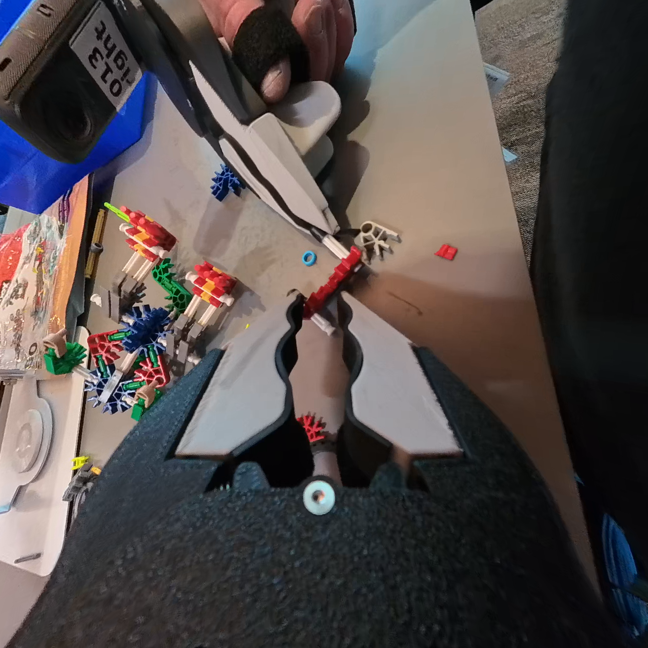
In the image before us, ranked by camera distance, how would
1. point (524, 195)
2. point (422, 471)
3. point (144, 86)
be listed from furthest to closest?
point (524, 195), point (144, 86), point (422, 471)

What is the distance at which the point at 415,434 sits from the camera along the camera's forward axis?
6.7 centimetres

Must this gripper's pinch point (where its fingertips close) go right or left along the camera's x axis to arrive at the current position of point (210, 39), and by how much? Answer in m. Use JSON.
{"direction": "left", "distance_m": 0.048}

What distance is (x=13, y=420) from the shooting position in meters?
0.321

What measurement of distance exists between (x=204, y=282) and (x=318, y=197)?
0.296ft

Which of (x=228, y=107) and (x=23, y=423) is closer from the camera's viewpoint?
(x=228, y=107)

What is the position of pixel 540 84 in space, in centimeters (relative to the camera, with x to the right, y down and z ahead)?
(83.4, -92.3, 104.8)

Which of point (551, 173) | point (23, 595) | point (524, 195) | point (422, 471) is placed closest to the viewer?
point (422, 471)

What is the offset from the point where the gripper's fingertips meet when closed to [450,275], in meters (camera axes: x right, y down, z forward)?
(0.065, -0.010, -0.012)

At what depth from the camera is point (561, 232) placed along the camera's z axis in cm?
10.4

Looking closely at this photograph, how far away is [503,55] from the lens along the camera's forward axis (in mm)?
1132

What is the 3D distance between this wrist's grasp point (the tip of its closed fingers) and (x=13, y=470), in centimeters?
40.3

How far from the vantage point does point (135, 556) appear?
44 millimetres

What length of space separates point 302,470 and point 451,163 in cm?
18.9

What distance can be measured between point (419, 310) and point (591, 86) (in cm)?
9.6

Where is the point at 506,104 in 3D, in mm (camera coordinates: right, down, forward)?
(733, -879, 1091)

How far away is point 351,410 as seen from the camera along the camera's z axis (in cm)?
7.3

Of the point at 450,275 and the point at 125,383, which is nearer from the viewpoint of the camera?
the point at 450,275

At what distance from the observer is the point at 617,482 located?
94mm

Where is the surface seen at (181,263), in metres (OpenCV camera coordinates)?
(-0.127, -0.054, 0.243)

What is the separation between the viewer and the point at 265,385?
80 mm

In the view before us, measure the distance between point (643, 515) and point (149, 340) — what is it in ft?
0.855

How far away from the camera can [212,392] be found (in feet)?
0.255

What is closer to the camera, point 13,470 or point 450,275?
point 450,275

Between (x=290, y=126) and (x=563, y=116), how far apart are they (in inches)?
4.61

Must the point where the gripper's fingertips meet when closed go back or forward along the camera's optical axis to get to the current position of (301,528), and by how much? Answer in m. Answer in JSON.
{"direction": "back", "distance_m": 0.104}

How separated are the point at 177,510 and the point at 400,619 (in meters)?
0.040
